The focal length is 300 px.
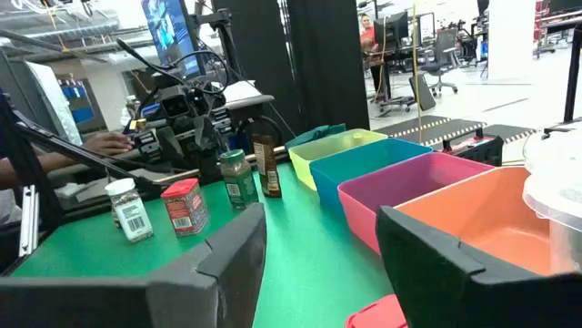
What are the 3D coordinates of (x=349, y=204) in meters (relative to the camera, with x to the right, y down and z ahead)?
(0.070, 0.051, 0.393)

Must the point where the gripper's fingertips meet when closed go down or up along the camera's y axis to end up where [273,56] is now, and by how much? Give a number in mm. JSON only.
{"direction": "up", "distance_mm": 826}

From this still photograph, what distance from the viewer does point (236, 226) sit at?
0.086m

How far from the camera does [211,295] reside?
0.195 ft

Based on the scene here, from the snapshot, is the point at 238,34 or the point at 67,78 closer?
the point at 238,34

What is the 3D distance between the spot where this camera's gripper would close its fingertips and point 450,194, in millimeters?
271

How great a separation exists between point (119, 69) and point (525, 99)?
5.636 m

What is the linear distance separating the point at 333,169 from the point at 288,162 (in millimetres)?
237

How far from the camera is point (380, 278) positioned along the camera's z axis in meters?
0.331

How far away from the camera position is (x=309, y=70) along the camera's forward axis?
89.14 inches

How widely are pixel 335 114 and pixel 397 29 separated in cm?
231.0

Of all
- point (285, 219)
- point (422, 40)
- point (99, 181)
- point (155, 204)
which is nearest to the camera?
point (285, 219)

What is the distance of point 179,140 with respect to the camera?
557 mm

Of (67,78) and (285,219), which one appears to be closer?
(285,219)

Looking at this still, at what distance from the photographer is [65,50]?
4029mm

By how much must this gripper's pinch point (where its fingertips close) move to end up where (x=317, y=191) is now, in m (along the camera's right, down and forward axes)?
(0.028, 0.028, 0.424)

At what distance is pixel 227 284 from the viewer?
6.9 cm

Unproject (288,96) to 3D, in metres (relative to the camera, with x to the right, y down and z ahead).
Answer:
(-0.061, -0.543, 2.306)

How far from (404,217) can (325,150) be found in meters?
0.588

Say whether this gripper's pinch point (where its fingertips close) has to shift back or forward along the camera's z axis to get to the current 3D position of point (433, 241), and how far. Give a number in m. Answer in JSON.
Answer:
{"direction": "back", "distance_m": 0.036}

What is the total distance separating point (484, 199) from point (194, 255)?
0.366 meters

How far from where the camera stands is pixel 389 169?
44.5cm

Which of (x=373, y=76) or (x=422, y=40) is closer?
(x=373, y=76)

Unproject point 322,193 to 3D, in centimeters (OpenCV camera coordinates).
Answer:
(4.5, 4.8, 51.4)

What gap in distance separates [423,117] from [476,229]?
3928 mm

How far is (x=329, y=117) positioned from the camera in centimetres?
234.6

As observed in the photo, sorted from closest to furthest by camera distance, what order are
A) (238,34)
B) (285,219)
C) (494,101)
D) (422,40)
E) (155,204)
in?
(285,219) → (155,204) → (238,34) → (494,101) → (422,40)
